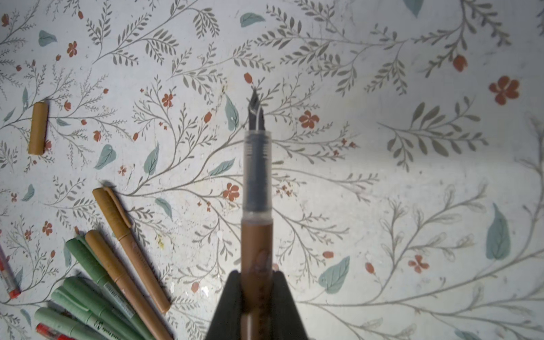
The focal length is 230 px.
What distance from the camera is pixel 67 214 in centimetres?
25.6

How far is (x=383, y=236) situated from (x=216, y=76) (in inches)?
7.36

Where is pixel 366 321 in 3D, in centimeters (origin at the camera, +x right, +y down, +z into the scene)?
(7.2, 10.8, 18.7)

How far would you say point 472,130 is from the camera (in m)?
0.164

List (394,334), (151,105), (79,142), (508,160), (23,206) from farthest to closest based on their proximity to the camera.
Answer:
1. (23,206)
2. (79,142)
3. (151,105)
4. (394,334)
5. (508,160)

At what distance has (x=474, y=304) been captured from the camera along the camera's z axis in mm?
170

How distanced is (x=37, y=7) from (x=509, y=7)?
0.462 metres

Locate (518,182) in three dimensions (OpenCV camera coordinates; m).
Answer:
(0.162, 0.007, 0.160)

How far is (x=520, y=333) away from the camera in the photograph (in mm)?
166

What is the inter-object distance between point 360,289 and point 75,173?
312mm

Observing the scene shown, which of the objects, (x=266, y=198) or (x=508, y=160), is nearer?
(x=266, y=198)

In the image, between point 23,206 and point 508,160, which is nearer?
point 508,160

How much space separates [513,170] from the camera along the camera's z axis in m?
0.160

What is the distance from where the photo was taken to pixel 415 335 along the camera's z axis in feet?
0.590

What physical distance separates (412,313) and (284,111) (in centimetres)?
17.2

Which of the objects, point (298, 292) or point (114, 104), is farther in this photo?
point (114, 104)

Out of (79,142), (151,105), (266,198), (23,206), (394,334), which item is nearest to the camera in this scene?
(266,198)

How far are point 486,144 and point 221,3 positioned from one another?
233mm

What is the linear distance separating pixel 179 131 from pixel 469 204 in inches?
9.41

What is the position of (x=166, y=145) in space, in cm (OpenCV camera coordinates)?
(-10.6, -2.3, 22.0)

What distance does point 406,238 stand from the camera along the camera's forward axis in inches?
6.97

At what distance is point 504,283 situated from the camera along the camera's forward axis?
0.543 ft

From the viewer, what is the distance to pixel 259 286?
0.249 feet
